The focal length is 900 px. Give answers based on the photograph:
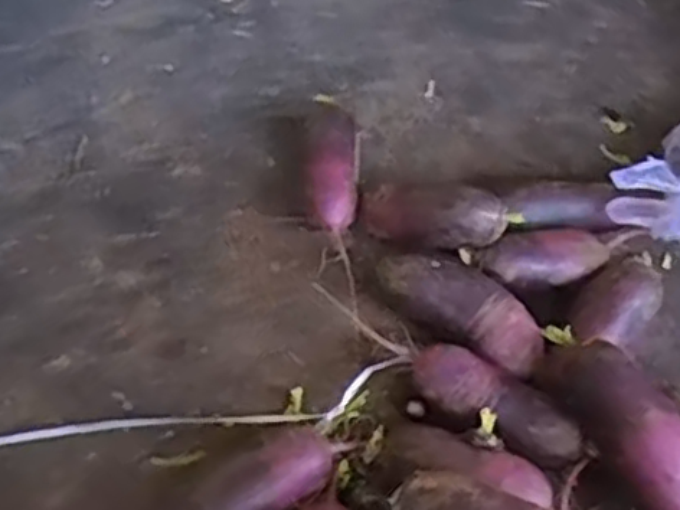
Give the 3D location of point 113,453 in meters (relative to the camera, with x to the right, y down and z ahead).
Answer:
(-0.181, 0.158, 0.719)

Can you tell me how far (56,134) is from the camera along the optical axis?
0.88 meters

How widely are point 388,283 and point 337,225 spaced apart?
7.4 centimetres

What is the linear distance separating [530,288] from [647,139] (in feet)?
0.81

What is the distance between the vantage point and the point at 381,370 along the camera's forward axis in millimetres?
745

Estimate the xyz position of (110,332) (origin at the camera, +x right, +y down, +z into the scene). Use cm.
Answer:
(-19.7, 6.6, 77.4)

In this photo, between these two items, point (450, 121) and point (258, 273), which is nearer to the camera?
point (258, 273)

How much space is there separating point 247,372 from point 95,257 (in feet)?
0.59

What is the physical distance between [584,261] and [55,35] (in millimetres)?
585

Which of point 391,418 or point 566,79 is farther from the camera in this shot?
point 566,79

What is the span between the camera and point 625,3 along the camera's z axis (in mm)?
997

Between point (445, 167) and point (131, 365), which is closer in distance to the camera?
point (131, 365)

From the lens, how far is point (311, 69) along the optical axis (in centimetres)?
93.4

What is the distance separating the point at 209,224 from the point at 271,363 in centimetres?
15.2

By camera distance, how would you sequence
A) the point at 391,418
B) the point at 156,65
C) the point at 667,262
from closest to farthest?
the point at 391,418 → the point at 667,262 → the point at 156,65

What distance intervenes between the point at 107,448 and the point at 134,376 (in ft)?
0.21

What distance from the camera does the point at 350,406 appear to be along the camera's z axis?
29.26 inches

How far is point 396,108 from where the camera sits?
36.18 inches

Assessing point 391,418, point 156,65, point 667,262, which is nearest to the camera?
point 391,418

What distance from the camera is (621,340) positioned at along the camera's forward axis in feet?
2.42

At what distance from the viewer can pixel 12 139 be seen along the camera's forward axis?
874 mm

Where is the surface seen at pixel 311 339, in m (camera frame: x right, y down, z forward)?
(-0.024, 0.073, 0.780)

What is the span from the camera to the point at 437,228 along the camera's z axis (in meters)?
0.77
